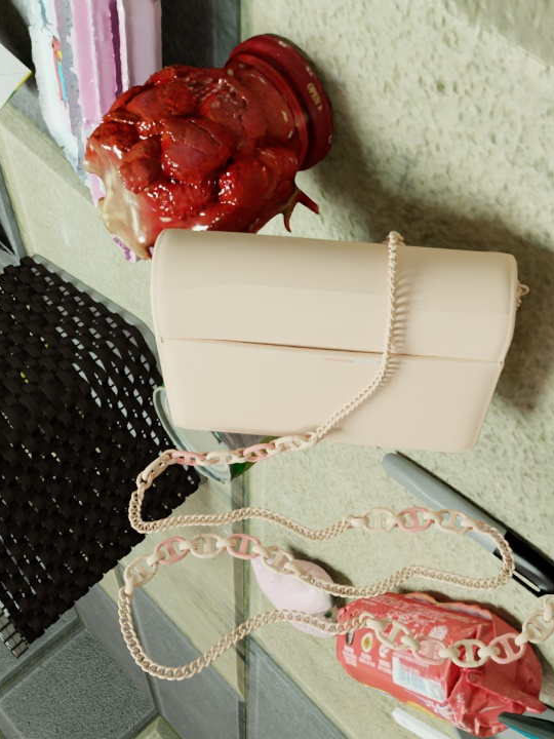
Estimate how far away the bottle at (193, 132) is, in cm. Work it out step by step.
Edges: (87, 171), (325, 89)
Physical span ≈ 12.2 cm
Apparent span = sqrt((325 - 87)^2 + (171 - 89)^2) = 252 px
Focal length ≈ 940 px
Depth = focal length * physical span / apparent span = 940 * 12.2 / 252 = 45.5 cm
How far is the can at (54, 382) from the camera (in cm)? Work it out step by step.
Edges: (47, 349), (47, 431)
Physical span ≈ 9.8 cm
Apparent span = 431 - 349 = 82 px
Depth = focal length * physical span / apparent span = 940 * 9.8 / 82 = 112.3 cm
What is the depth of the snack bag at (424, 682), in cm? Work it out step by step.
Edges: (337, 615), (546, 709)
Physical span ≈ 16.3 cm
Apparent span = sqrt((546 - 337)^2 + (709 - 615)^2) = 229 px
Depth = focal length * physical span / apparent span = 940 * 16.3 / 229 = 66.9 cm
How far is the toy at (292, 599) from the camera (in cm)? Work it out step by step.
Edges: (256, 581), (332, 581)
Physical span ≈ 6.8 cm
Apparent span = 332 - 256 = 76 px
Depth = focal length * physical span / apparent span = 940 * 6.8 / 76 = 84.1 cm
